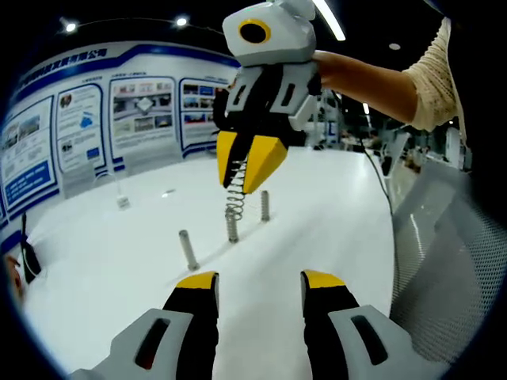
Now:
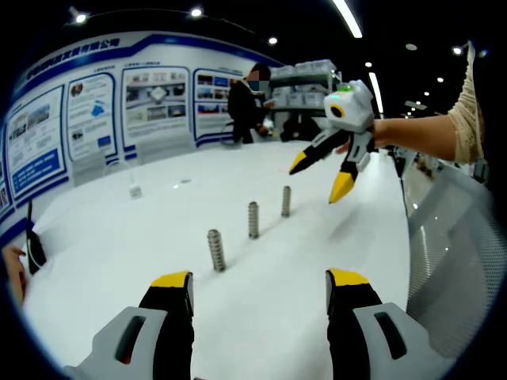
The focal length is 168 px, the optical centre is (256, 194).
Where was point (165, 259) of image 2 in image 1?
[151, 264]
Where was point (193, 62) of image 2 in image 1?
[179, 72]
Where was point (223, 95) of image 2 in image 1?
[209, 104]
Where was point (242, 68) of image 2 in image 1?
[227, 76]
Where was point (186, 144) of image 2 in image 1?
[173, 154]
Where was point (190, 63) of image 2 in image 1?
[176, 73]
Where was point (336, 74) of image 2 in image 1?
hidden
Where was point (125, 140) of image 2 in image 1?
[113, 152]
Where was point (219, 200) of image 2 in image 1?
[203, 208]
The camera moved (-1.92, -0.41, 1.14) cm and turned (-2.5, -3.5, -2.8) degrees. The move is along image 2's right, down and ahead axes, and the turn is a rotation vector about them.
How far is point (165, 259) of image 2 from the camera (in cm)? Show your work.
In image 1: (151, 264)
Lens distortion: too large to triangulate
Depth by eye ~ 20.0 cm
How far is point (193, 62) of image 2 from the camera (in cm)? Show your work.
In image 1: (179, 72)
Lens distortion: too large to triangulate
Depth by eye ~ 166.7 cm
